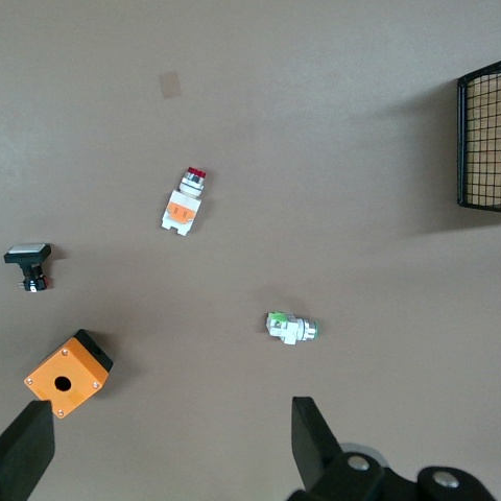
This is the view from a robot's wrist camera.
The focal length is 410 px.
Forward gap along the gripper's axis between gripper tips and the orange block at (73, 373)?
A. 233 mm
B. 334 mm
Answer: B.
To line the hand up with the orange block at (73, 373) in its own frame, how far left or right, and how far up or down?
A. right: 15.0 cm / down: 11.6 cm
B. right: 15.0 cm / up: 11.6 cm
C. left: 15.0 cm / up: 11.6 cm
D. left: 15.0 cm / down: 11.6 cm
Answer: D.
